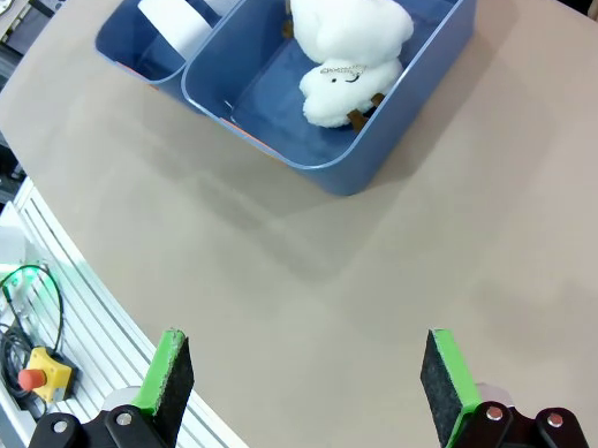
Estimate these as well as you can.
Input: Looking at this photo, what's the depth of point column 6, row 219?
Output: The distance from the camera to point column 6, row 219 is 81.0 centimetres.
Input: Farther one, point column 489, row 344 or point column 205, row 399?
Output: Between point column 489, row 344 and point column 205, row 399, the more distant from the lens is point column 205, row 399.
Input: Estimate the camera's range to point column 338, row 215.
Output: Looking through the camera, point column 338, row 215 is about 40.2 centimetres away.
